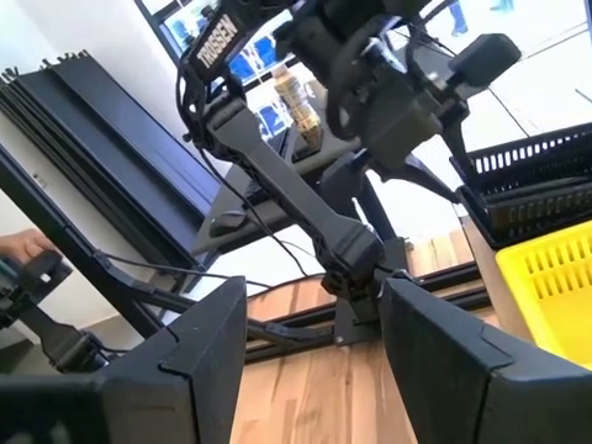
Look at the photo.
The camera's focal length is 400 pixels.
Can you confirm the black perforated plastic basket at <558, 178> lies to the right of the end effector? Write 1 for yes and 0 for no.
1

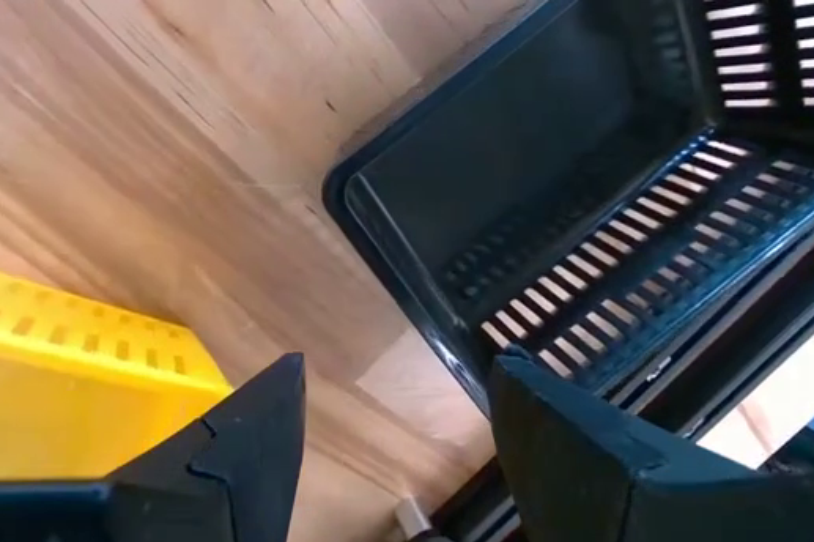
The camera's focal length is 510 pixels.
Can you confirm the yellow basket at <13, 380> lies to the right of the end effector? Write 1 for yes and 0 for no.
0

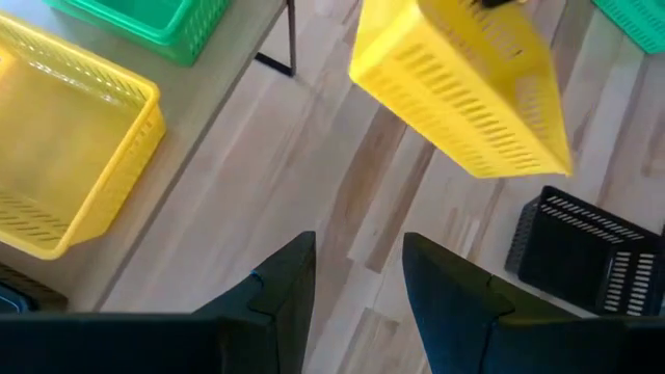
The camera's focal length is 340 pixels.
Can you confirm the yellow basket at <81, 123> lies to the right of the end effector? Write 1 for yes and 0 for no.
0

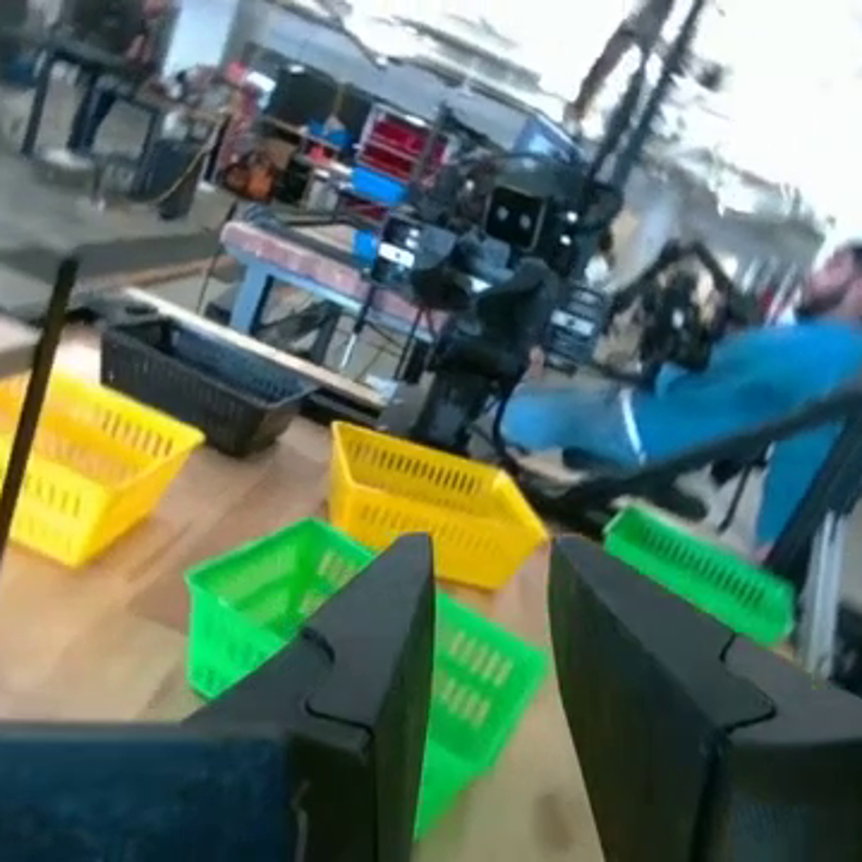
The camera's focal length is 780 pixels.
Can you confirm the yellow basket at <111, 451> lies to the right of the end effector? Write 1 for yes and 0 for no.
0

